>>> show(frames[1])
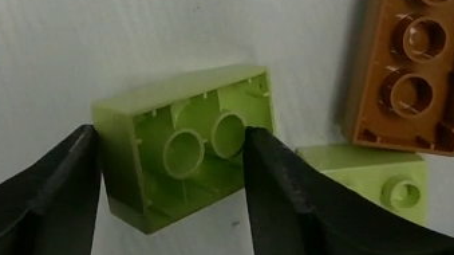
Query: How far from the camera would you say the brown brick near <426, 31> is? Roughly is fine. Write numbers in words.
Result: One hundred forty-seven millimetres
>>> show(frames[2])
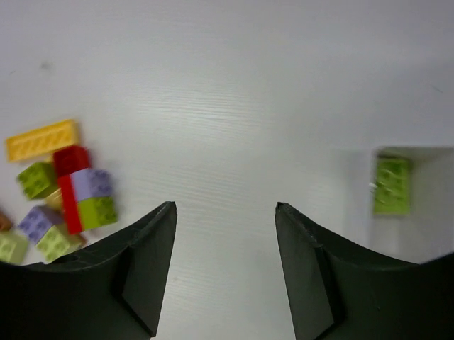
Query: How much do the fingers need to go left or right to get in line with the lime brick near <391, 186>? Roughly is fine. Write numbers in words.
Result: Right one hundred forty-two millimetres
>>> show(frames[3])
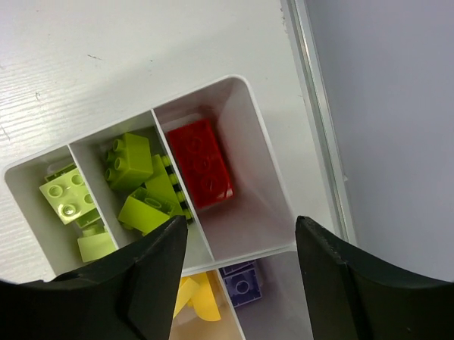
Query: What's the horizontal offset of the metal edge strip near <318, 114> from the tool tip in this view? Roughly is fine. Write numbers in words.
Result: Right eighty-four millimetres
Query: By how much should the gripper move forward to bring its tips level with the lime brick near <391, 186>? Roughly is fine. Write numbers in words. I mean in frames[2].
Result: Sixty-three millimetres
